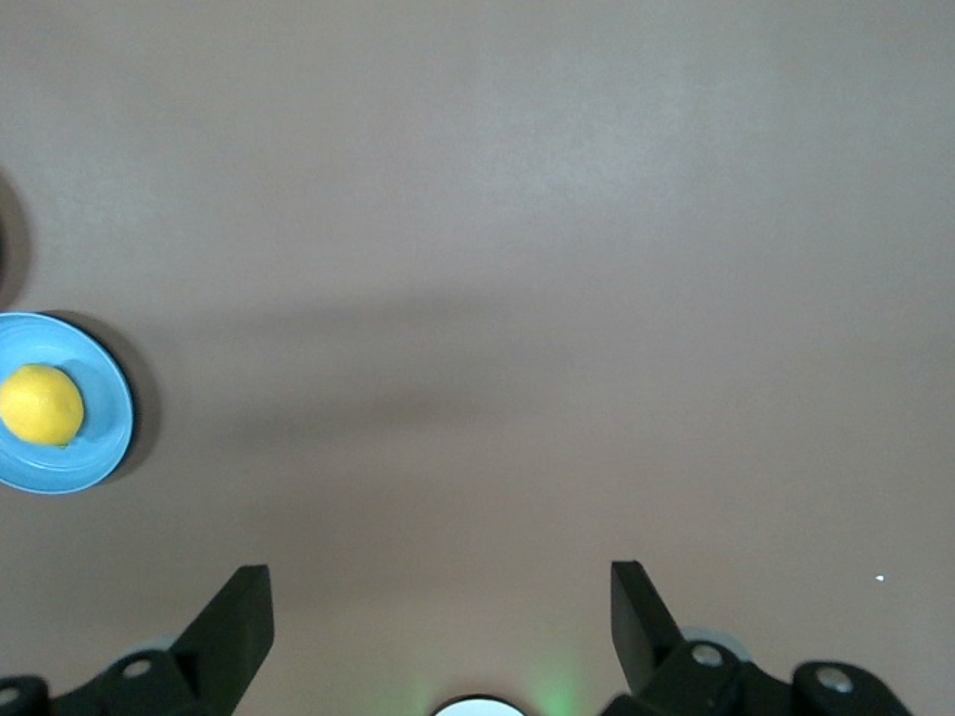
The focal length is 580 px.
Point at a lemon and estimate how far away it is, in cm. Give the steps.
Pixel: (41, 404)
Opposite edges: (42, 364), (42, 445)
Size in pixels = 445 - 364 = 81 px
Actual size ≈ 8.1 cm
Distance from the camera = focal length × actual size / size in pixels = 580 × 8.1 / 81 = 58.0 cm
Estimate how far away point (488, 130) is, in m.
0.547
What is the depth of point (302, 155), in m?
0.556
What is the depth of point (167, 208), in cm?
57.0
